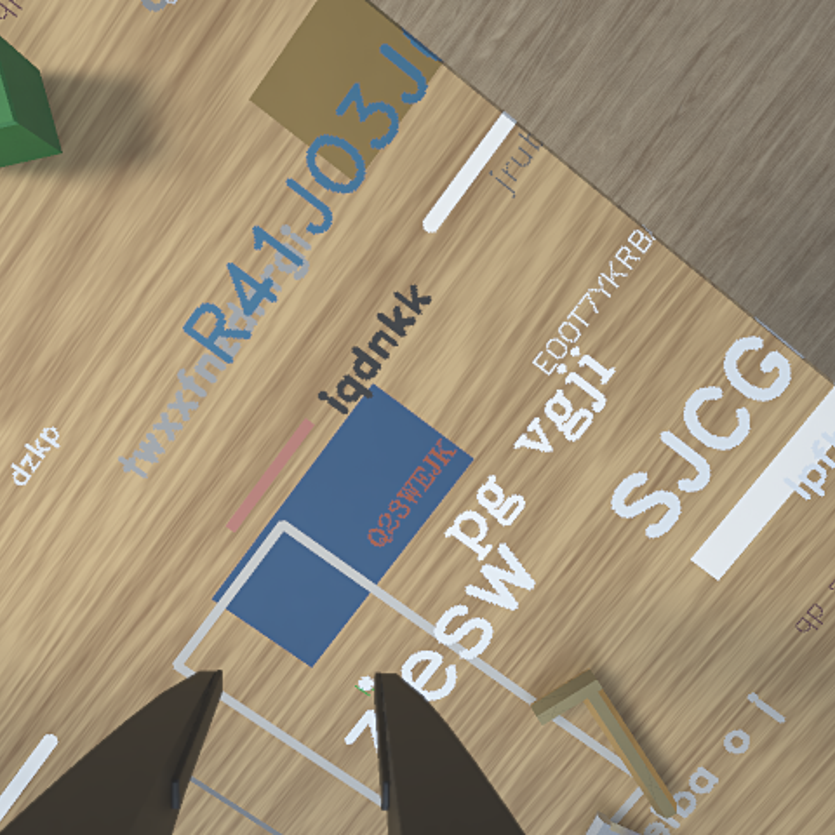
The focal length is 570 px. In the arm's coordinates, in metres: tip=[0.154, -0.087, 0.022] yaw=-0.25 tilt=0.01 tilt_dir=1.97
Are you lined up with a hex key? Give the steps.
Hex key: pixel (613, 733)
Spot straight below the gripper: (318, 563)
Gap right in the picture: about 0.108 m
Gap up in the picture: about -0.059 m
Picture right, in the arm's axes = (cos(yaw), sin(yaw)) = (cos(-0.25), sin(-0.25)) = (0.969, -0.247)
Picture up, in the arm's axes = (-sin(yaw), cos(yaw)) = (0.247, 0.969)
Move = gap right * picture right + gap up * picture up = 0.108 * (0.969, -0.247) + (-0.059) * (0.247, 0.969) = (0.090, -0.084) m
Target = tip + move = (0.154, -0.087) + (0.090, -0.084) = (0.244, -0.171) m
Distance to move = sqrt(0.090^2 + (-0.084)^2) = 0.123 m
Lined up (within 0.02 m)? 0.123 >= 0.02, so no
